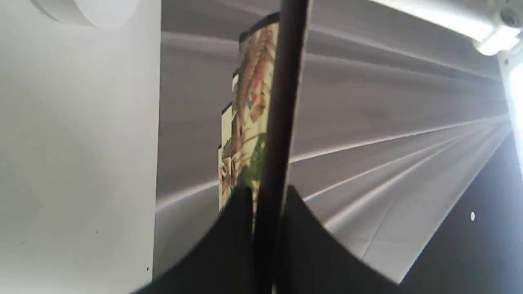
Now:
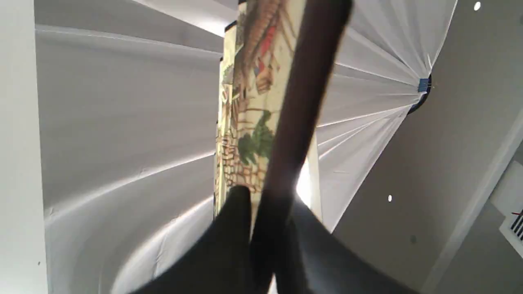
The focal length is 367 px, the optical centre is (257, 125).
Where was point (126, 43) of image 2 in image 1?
[216, 46]
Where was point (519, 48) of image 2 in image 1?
out of view
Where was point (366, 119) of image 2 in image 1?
[469, 126]
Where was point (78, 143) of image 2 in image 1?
[165, 146]
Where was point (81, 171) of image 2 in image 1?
[167, 173]
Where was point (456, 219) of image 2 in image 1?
out of view
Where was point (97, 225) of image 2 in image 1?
[178, 227]
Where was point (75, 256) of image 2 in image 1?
[157, 256]
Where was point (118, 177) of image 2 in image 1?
[201, 180]
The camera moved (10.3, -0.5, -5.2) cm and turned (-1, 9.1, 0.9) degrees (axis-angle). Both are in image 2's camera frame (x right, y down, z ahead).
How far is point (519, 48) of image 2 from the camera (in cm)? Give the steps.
Match in image 1: out of view, so can't triangulate
Estimated depth ≈ 272.3 cm
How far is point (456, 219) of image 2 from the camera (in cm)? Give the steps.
Match in image 1: out of view, so can't triangulate
Estimated depth ≈ 331.7 cm
